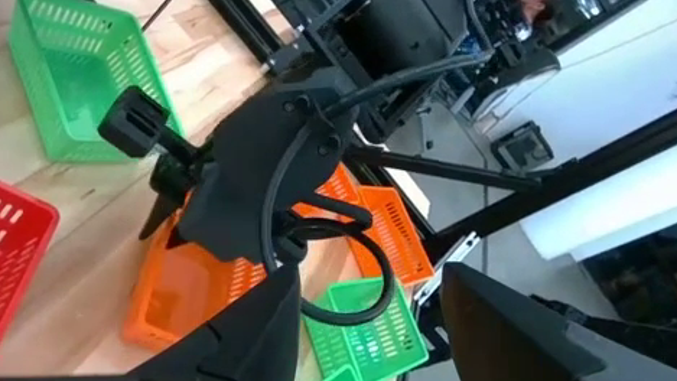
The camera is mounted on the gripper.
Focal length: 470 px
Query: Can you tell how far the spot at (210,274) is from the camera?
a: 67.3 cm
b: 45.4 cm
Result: b
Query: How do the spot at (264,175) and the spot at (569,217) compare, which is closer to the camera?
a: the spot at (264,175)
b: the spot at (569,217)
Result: a
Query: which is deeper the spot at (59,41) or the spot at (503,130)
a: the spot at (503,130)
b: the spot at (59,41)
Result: a
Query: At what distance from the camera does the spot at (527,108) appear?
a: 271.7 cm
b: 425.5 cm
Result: b
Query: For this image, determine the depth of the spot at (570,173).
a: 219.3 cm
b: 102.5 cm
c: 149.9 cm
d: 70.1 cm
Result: d
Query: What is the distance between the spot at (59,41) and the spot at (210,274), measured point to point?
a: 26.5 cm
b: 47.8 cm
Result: a
